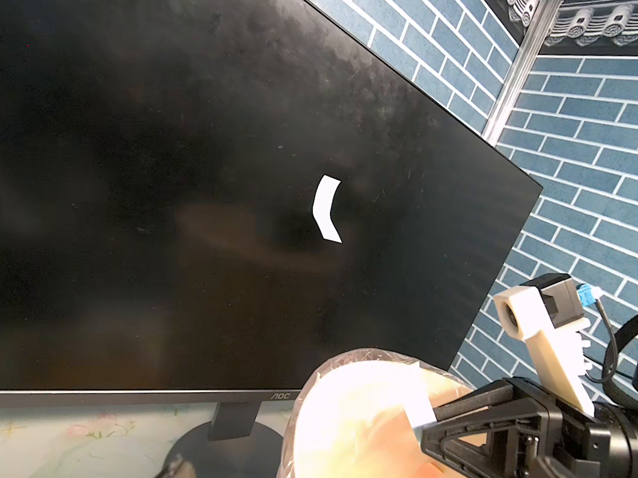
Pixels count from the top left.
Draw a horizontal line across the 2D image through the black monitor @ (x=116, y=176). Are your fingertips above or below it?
Below.
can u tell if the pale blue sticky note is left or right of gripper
Left.
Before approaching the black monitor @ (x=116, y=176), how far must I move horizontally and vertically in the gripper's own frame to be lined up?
Left 7.0in and up 1.1in.
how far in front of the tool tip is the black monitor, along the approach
About 7.5in.
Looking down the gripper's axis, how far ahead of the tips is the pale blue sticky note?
About 10.8in.
